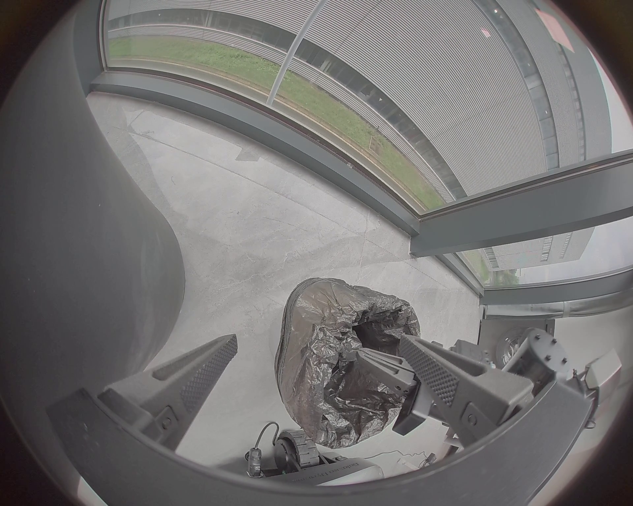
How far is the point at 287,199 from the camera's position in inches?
16.42

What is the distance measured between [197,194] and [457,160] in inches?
27.79

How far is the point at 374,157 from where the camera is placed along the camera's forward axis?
0.476m

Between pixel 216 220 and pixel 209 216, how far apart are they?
0.061 feet

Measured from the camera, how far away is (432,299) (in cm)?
71.7

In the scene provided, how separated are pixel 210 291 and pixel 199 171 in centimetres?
26.7

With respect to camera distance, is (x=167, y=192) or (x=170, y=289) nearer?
(x=170, y=289)

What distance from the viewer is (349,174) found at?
477mm

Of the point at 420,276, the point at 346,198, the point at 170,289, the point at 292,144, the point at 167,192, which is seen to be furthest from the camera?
the point at 420,276

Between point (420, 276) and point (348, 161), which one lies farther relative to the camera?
point (420, 276)

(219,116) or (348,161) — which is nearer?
(219,116)

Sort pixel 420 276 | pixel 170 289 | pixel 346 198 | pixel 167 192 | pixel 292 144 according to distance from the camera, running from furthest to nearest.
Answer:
pixel 420 276
pixel 346 198
pixel 292 144
pixel 167 192
pixel 170 289

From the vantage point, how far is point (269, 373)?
345 millimetres

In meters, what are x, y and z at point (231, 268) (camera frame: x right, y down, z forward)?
(-0.181, 0.031, 0.338)

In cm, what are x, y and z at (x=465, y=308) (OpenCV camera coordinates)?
(108.0, 39.5, 98.5)

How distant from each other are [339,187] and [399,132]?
0.240 metres

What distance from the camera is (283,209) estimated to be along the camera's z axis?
409 millimetres

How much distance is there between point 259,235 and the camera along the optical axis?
374 millimetres

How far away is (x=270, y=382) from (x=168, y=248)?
0.360 m

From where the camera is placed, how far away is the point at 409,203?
0.597 metres

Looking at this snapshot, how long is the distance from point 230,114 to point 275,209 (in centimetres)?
27.7

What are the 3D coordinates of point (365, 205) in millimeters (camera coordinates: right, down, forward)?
(161, -165, 551)

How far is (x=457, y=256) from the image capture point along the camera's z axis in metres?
0.842
